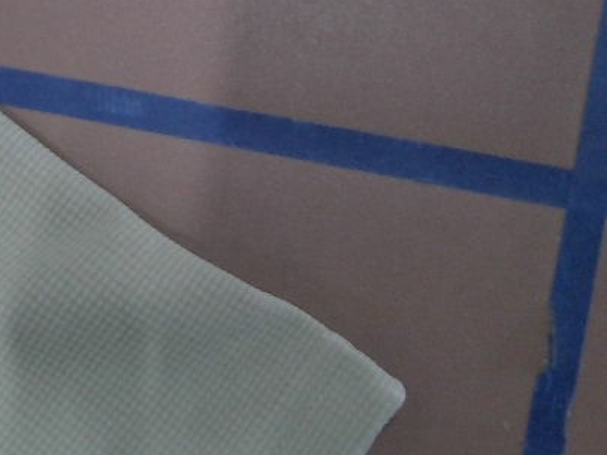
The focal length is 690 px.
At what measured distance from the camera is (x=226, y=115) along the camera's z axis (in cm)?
17.5

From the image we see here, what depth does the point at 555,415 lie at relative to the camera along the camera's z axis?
0.588ft

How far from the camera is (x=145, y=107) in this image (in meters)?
0.174

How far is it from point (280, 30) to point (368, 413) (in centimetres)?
9.8

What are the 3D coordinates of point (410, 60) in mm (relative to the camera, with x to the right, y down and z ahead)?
(27, -43, 177)

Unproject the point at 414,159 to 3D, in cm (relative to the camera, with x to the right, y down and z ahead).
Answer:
(2.8, -1.7, 17.7)

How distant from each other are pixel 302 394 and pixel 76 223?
7.1 centimetres

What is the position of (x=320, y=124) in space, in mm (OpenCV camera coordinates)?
(4, -26, 176)

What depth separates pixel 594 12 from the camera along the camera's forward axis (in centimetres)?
18.0

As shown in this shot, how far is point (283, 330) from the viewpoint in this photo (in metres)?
0.175

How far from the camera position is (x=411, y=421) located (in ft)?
0.583

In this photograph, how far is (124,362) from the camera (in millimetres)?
173

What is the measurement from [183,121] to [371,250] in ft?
0.190

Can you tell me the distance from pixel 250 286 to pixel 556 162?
3.27 inches

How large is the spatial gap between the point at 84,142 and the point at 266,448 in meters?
0.090

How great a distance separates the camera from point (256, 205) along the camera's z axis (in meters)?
0.175

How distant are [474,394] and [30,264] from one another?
0.116 m

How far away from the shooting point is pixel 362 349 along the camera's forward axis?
177 mm
